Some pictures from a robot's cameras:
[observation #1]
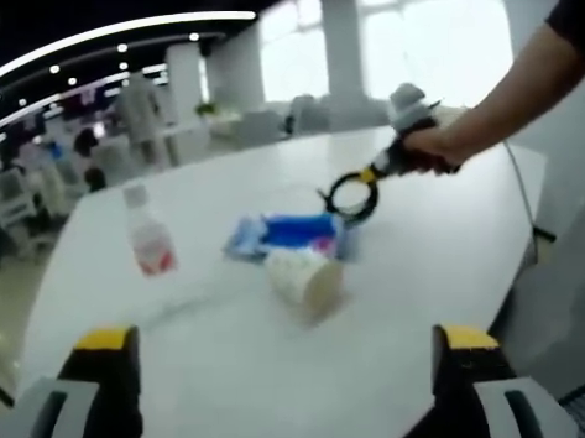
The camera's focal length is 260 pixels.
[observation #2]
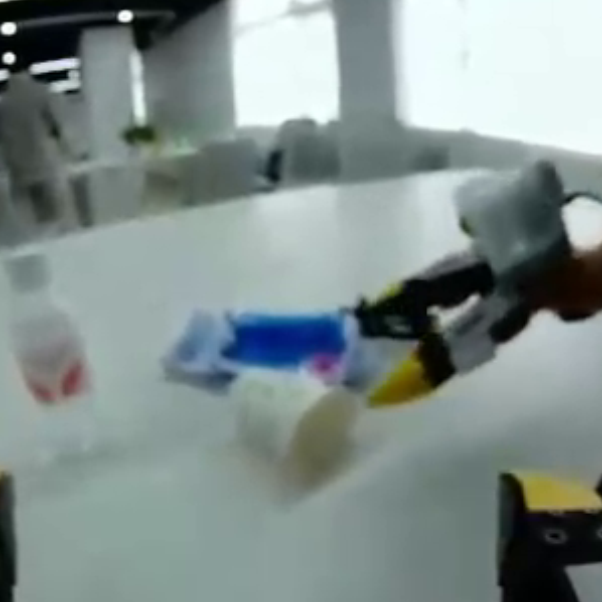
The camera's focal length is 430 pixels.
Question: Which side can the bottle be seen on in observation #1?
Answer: Left

